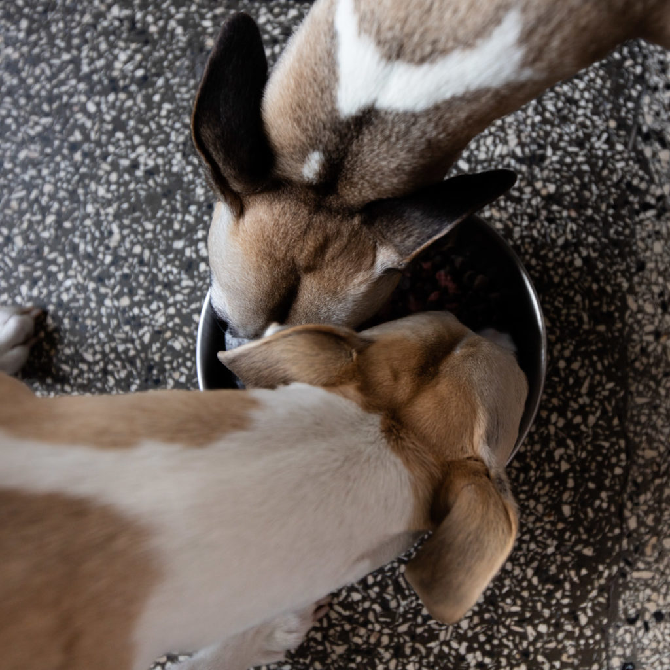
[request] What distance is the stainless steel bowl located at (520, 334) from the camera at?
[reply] Approximately 84.1 centimeters.
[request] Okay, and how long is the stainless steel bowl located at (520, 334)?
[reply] Roughly 28.0 centimeters at its longest.
